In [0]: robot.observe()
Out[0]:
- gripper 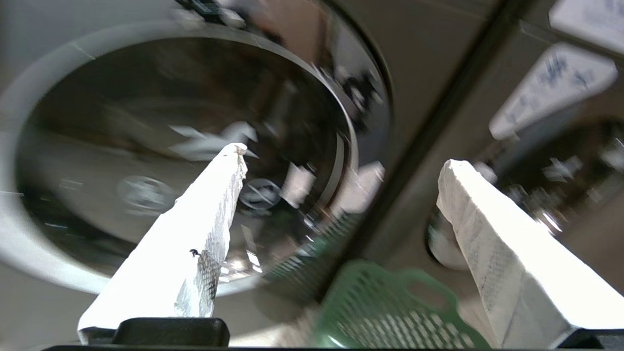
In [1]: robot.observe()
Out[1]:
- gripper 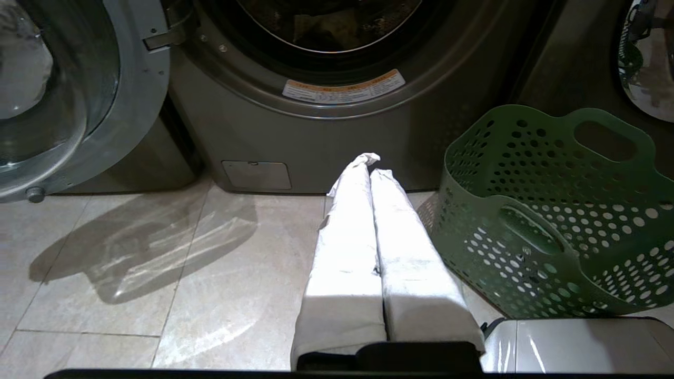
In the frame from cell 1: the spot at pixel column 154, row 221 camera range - 90.0 cm
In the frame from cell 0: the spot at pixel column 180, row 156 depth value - 38.8 cm
